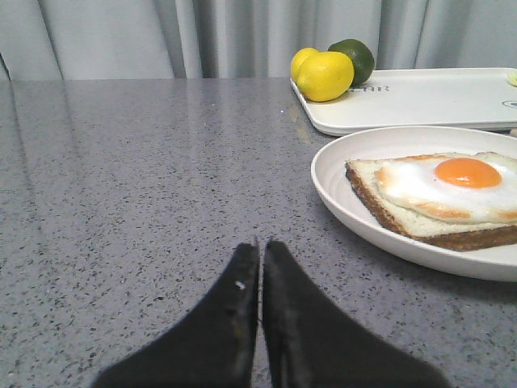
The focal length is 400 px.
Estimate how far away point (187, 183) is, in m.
0.328
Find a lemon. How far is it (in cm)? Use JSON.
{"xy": [325, 76], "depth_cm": 49.8}
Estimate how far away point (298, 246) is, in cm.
24.6
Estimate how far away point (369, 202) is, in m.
0.271
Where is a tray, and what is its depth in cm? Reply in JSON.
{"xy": [419, 97], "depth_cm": 55.1}
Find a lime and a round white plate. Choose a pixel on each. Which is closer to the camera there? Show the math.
Lime: at (355, 57), depth ≈ 55.9 cm
Round white plate: at (356, 218), depth ≈ 22.0 cm
Depths: 22.0 < 55.9
Closer: round white plate
